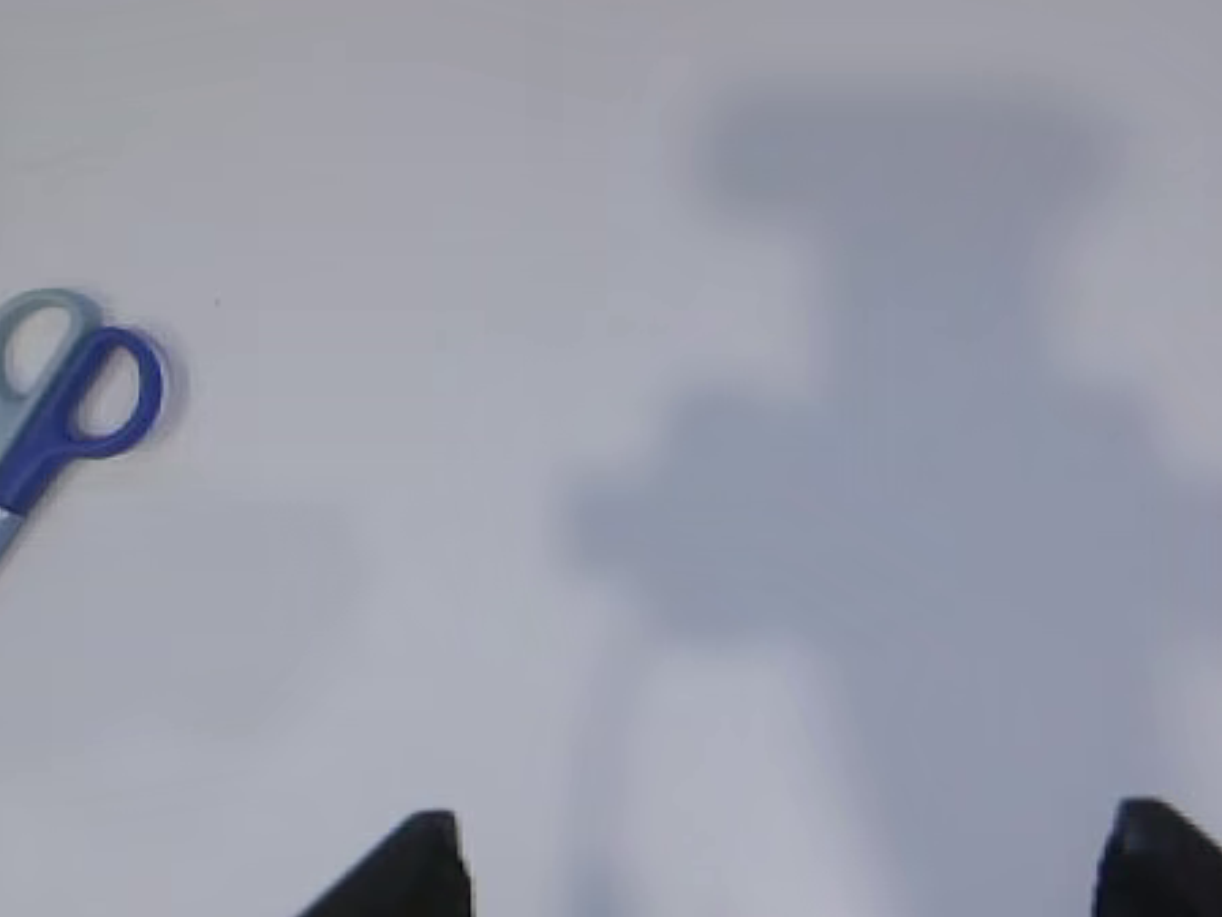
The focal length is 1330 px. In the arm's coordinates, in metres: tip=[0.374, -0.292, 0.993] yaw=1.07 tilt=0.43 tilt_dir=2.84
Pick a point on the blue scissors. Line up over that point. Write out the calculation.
Blue scissors: pixel (23, 455)
Where the gripper would land: (834, 662)
Gap right in the image ≈ -0.205 m
Gap up in the image ≈ 0.054 m
Image right, in the arm's axes = (cos(yaw), sin(yaw)) = (cos(1.07), sin(1.07)) = (0.480, 0.877)
Image up, in the arm's axes = (-sin(yaw), cos(yaw)) = (-0.877, 0.480)
Move = gap right * image right + gap up * image up = -0.205 * (0.480, 0.877) + 0.054 * (-0.877, 0.480) = (-0.146, -0.154) m
Goal = tip + move = (0.374, -0.292) + (-0.146, -0.154) = (0.228, -0.446) m
Distance to move = sqrt((-0.146)^2 + (-0.154)^2) = 0.212 m
Lined up already (within 0.02 m)? 0.212 >= 0.02, so no
